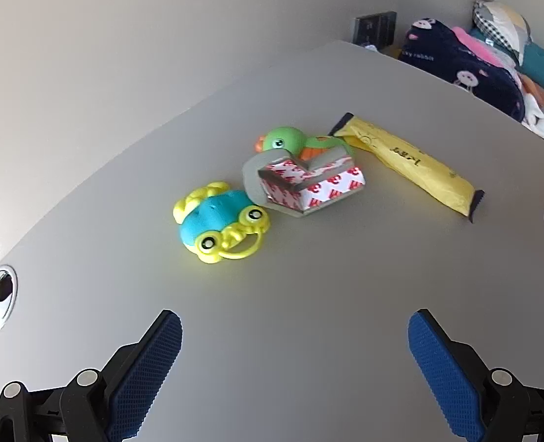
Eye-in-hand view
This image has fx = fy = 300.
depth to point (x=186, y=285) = 0.190 m
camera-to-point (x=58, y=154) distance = 0.219 m
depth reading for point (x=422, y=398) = 0.139 m
